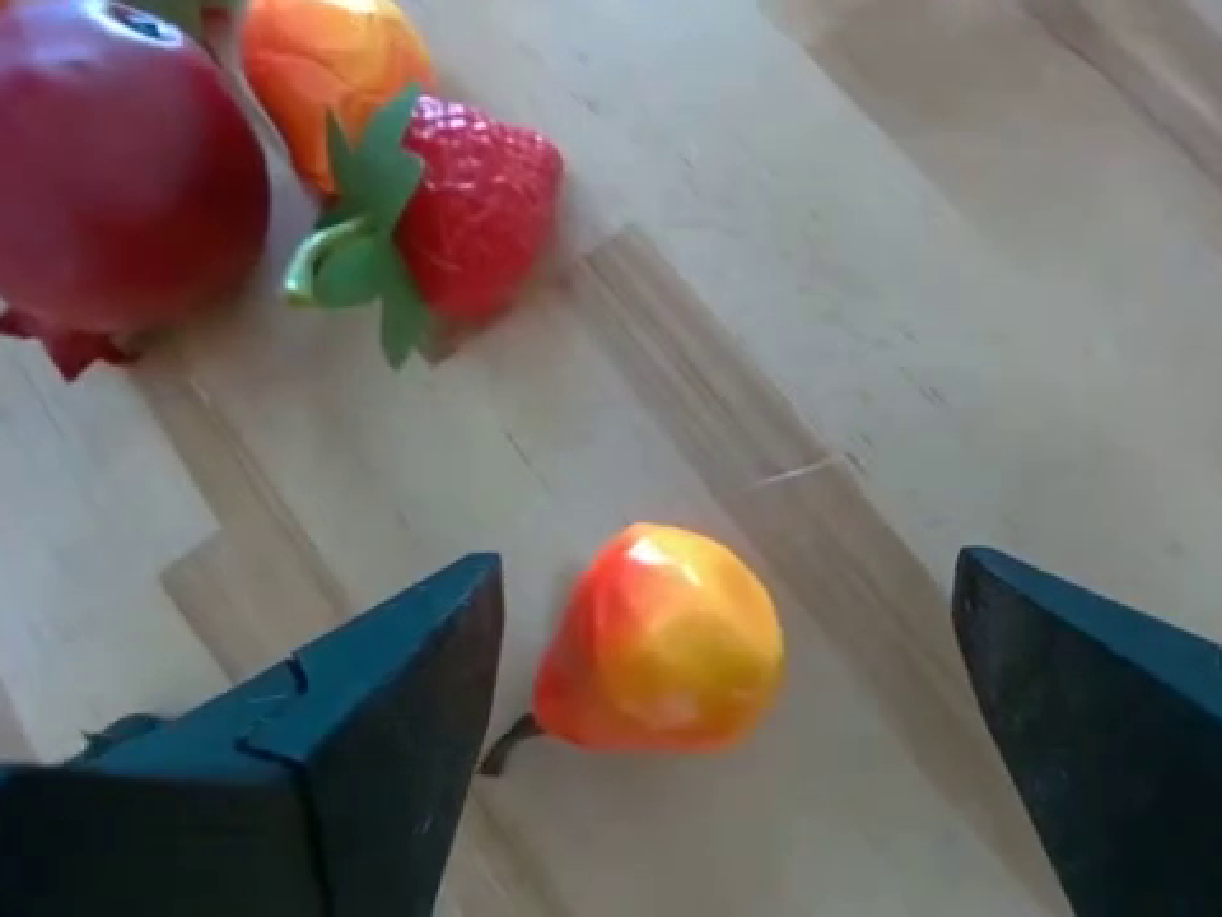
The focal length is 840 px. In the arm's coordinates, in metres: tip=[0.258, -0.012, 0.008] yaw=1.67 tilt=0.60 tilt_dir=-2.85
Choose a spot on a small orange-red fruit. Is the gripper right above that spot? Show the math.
Small orange-red fruit: pixel (663, 635)
Going straight down, the gripper lands at: (749, 597)
Gap right in the picture: about -0.011 m
Gap up in the picture: about -0.005 m
Picture right, in the arm's axes = (cos(yaw), sin(yaw)) = (cos(1.67), sin(1.67)) = (-0.099, 0.995)
Picture up, in the arm's axes = (-sin(yaw), cos(yaw)) = (-0.995, -0.099)
Move = gap right * picture right + gap up * picture up = -0.011 * (-0.099, 0.995) + (-0.005) * (-0.995, -0.099) = (0.006, -0.010) m
Goal = tip + move = (0.258, -0.012) + (0.006, -0.010) = (0.264, -0.022) m
Length of the move = sqrt(0.006^2 + (-0.010)^2) = 0.012 m
Lined up (within 0.02 m)? 0.012 < 0.02, so yes
